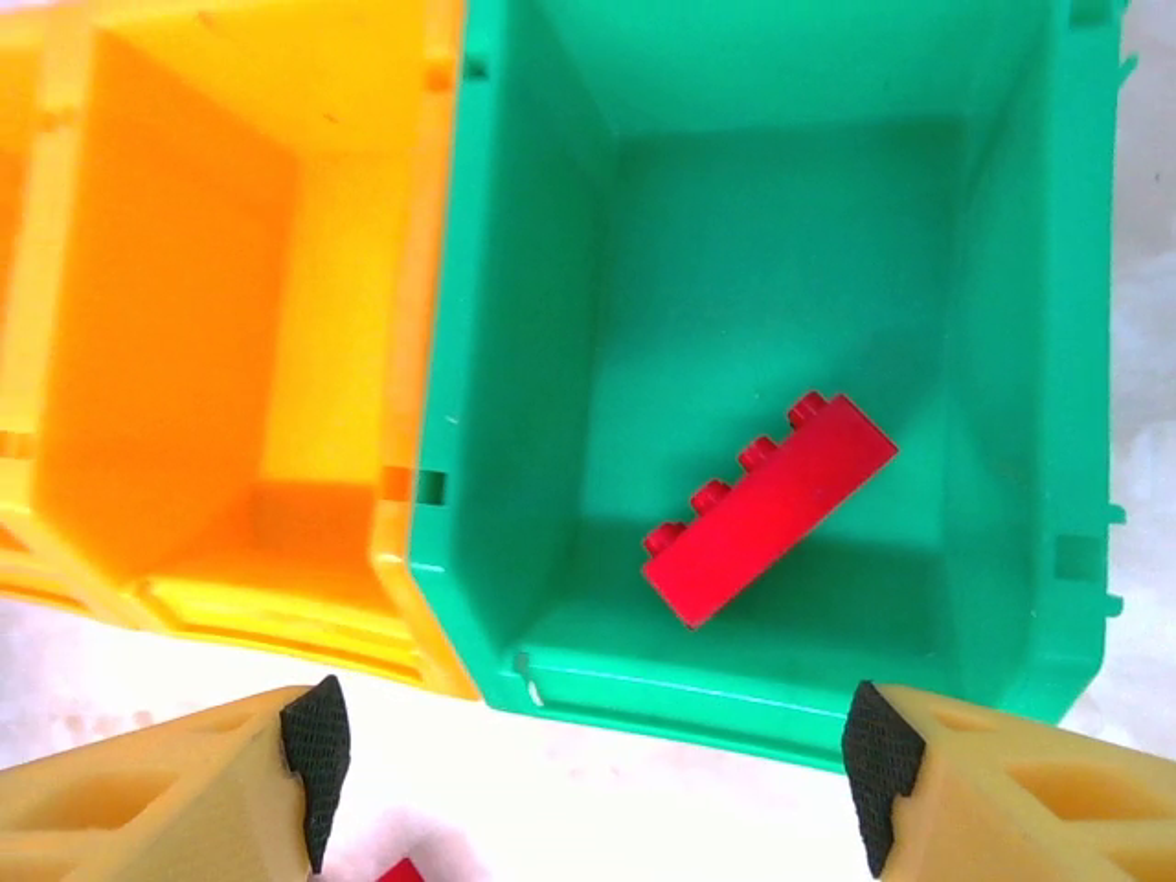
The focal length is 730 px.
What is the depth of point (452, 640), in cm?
16.3
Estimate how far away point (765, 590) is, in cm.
19.7
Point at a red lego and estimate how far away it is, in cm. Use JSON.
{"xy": [798, 478], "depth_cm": 16.8}
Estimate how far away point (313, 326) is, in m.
0.252
